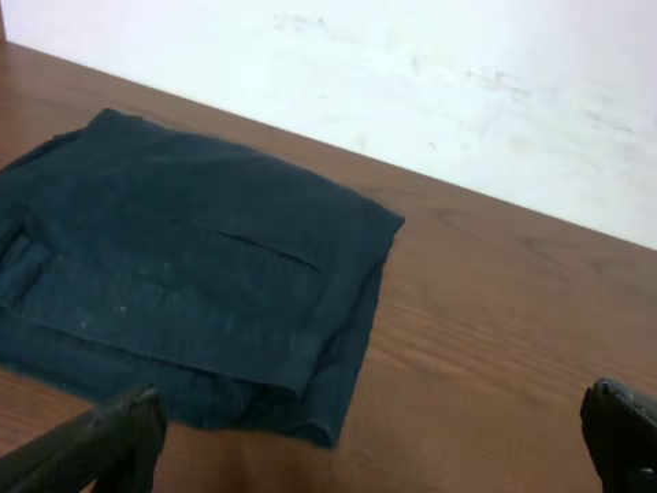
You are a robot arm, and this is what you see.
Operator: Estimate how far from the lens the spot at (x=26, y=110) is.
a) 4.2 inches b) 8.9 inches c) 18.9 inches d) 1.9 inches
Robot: c
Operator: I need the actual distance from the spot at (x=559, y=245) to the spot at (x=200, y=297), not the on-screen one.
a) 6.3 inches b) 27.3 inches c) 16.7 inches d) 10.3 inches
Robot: c
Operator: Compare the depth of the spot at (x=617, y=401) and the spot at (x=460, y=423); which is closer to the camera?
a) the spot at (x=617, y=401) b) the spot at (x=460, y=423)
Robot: a
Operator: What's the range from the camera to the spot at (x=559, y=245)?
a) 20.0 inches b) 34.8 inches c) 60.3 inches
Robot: a
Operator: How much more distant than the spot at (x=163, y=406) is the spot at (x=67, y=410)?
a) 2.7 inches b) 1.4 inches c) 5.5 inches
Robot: c
